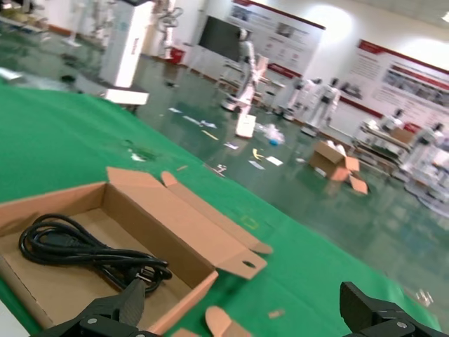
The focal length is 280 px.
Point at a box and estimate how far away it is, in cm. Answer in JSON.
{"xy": [335, 165], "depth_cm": 404.7}
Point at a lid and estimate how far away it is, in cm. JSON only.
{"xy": [215, 245], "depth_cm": 46.9}
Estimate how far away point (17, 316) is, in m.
0.277
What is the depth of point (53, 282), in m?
0.325
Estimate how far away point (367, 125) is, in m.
5.646
